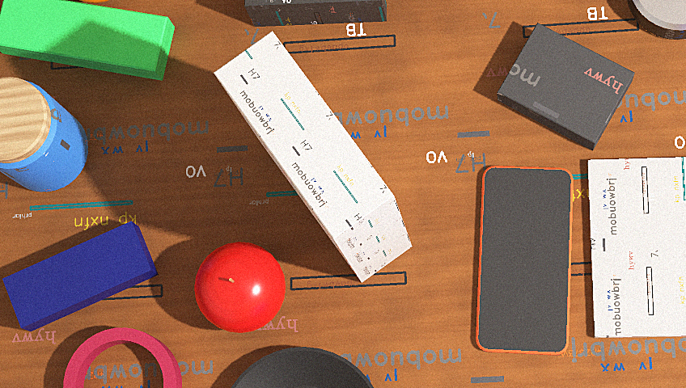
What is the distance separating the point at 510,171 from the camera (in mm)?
1269

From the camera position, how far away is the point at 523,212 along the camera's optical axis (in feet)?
4.136

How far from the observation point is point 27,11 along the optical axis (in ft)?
4.330

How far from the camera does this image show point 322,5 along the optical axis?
1.271 meters

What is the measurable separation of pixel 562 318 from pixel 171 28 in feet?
1.410

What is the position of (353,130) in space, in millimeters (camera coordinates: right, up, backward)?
(10, 56, -1299)

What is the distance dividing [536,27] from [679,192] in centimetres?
18.6

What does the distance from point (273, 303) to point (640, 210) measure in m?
0.318

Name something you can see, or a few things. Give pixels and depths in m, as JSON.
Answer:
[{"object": "block", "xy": [86, 36], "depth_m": 1.309}]

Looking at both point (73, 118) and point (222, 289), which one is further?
point (73, 118)

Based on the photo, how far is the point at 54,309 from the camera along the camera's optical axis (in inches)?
49.89

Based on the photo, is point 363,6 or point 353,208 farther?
point 363,6

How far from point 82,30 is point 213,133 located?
14.8 centimetres

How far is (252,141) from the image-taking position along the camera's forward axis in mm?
1307

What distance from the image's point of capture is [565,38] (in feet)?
4.154

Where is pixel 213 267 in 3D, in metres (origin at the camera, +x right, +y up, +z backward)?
(-0.106, -0.061, -1.220)

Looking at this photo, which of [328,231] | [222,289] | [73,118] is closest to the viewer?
[328,231]

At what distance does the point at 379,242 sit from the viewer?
3.847ft
